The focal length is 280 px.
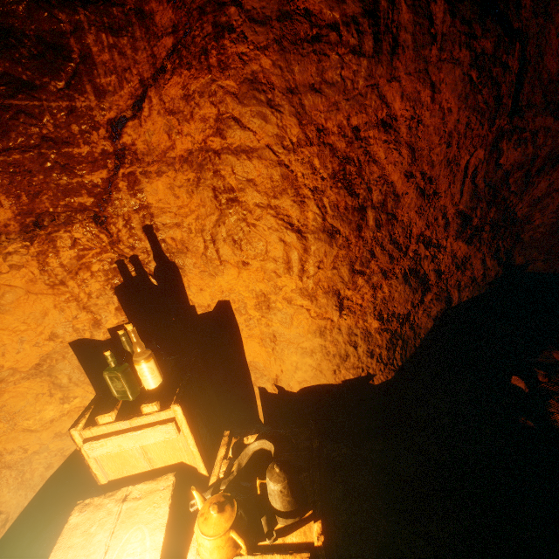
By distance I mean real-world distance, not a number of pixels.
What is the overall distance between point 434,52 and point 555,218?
7.25 feet

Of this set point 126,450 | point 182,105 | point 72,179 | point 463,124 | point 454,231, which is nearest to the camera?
point 126,450

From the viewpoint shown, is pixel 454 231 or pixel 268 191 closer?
pixel 268 191

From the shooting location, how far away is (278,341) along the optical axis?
2365mm

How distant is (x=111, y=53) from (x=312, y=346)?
2464 mm

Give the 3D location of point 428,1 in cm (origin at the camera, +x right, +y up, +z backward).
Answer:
(95, 177, -178)

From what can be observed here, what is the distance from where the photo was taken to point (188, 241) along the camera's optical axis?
2254 mm

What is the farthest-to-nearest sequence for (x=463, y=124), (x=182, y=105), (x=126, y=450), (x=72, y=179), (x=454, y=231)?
(x=454, y=231) → (x=463, y=124) → (x=72, y=179) → (x=182, y=105) → (x=126, y=450)

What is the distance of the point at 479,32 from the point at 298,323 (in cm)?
240

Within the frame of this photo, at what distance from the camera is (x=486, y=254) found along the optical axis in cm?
280

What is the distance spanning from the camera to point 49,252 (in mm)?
2027

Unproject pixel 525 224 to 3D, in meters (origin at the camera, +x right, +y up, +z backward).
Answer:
(2.58, 0.57, -2.94)

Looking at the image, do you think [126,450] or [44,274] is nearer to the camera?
[126,450]

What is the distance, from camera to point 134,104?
1.91m

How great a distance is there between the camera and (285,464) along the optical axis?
1424mm

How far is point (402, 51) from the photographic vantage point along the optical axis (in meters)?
1.87

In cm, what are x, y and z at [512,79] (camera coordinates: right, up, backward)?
(180, 154, -216)

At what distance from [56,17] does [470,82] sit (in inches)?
111

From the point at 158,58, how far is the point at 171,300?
174cm

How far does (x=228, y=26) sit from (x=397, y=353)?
8.68 ft

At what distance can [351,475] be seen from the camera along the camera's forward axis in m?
1.99

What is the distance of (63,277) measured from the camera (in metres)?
2.10

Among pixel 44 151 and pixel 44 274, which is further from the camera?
pixel 44 274
